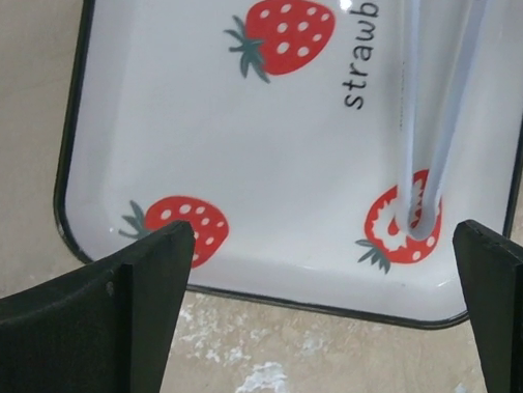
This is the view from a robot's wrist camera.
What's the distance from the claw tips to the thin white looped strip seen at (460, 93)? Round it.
~6 inches
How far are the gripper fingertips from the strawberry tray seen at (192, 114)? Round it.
~6 inches
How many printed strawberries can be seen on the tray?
Three printed strawberries can be seen.
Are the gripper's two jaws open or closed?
Open, with a wide gap
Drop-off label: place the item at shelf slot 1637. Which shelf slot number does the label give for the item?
Slot 1637
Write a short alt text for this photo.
A pale bent strip rests on a white, dark-rimmed tray with red fruit designs, seen between black gripper jaws.
